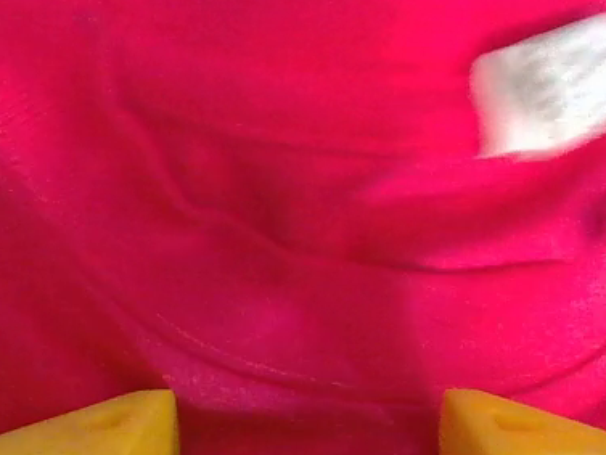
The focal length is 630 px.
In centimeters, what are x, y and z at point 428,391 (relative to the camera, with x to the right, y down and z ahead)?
(2.6, 3.4, 13.5)

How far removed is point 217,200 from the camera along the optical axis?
13.2cm

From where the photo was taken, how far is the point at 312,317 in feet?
0.432

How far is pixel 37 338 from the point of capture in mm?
118

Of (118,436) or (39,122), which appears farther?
(39,122)

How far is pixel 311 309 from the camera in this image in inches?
5.19

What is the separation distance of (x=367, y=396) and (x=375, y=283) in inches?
0.91

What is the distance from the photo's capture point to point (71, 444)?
7.5 centimetres

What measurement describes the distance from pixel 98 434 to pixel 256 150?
0.070m

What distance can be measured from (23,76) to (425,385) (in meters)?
0.104

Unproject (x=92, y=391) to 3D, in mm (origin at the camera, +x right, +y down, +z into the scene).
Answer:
(-39, 31, 120)

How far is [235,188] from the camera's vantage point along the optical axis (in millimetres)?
132

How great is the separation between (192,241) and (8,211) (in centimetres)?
3.5

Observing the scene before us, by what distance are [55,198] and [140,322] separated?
2.9 centimetres

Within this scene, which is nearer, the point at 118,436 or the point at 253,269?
the point at 118,436

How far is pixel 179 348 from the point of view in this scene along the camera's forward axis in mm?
123

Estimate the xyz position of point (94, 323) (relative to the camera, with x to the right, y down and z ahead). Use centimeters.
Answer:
(-4.0, 1.8, 12.0)

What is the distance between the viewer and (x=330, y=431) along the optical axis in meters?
0.129

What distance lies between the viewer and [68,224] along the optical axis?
0.397 ft

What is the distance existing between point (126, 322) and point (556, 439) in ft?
0.259
